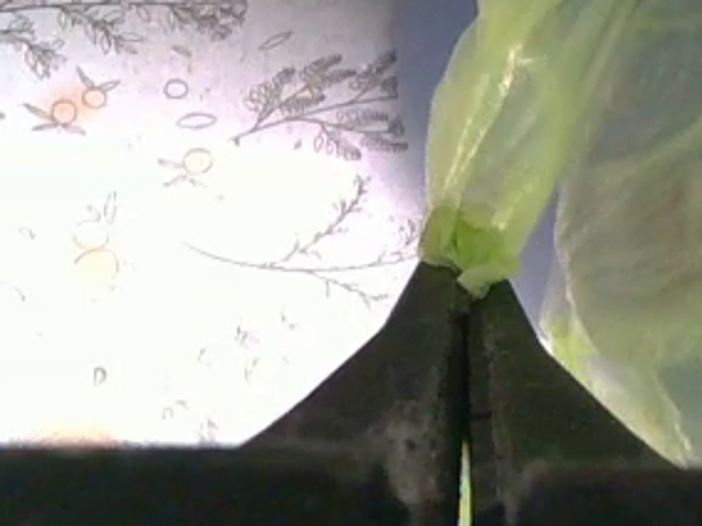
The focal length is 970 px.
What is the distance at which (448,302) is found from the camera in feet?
0.41

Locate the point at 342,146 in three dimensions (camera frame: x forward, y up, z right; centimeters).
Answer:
(31.3, 3.8, -0.2)

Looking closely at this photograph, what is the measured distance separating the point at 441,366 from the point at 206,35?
210mm

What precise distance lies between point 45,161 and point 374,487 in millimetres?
261

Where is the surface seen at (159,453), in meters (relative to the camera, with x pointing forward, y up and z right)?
(0.037, -0.007, -0.007)

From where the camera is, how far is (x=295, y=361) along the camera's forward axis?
32.9 centimetres

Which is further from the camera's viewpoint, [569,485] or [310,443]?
[310,443]

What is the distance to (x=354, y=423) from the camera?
8.7 centimetres

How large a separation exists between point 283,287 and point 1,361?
8.5cm

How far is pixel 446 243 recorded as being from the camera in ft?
0.45

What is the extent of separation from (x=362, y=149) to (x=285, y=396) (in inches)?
3.40

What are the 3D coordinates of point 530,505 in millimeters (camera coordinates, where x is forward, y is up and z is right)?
(40, -10, 7)

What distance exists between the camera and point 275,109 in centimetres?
30.2

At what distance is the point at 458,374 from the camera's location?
0.10m

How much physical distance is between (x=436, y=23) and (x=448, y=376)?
8.69 inches

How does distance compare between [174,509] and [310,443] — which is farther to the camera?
[310,443]

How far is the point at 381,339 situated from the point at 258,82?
0.20 meters

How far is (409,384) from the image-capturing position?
0.318 ft

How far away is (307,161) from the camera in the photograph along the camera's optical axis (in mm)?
311

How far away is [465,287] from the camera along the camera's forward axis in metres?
0.13
